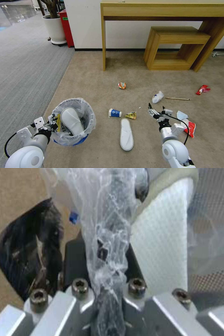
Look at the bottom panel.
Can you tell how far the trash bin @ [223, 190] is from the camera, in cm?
The trash bin @ [223, 190] sits about 19.9 centimetres away.

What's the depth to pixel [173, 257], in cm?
Roughly 16.7 centimetres.

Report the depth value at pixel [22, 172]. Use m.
I'd say 0.471 metres.

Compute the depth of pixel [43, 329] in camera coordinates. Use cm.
Close to 7.3 centimetres.

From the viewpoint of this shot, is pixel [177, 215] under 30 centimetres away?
Yes.

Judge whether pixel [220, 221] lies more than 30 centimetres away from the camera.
No.

